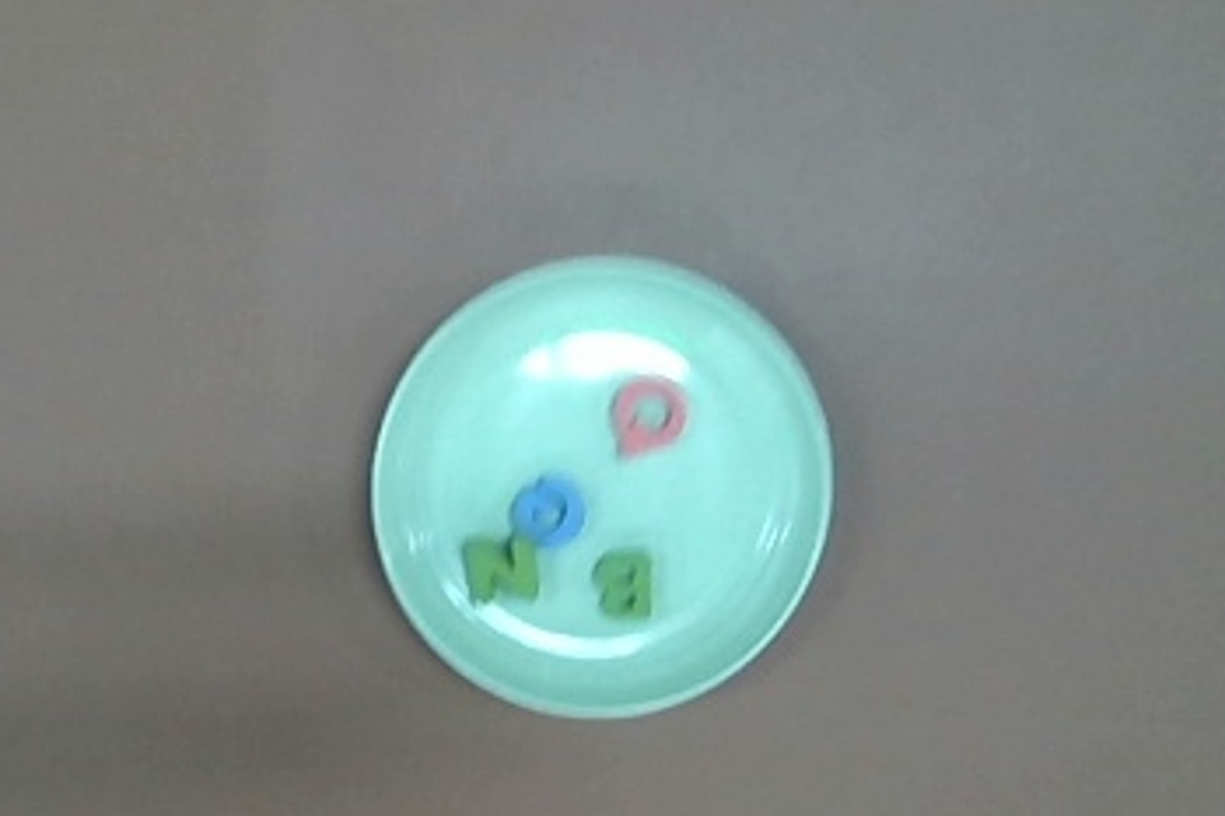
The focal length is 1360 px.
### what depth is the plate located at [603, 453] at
Depth: 60.4 cm.

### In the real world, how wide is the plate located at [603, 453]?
About 19.8 cm across.

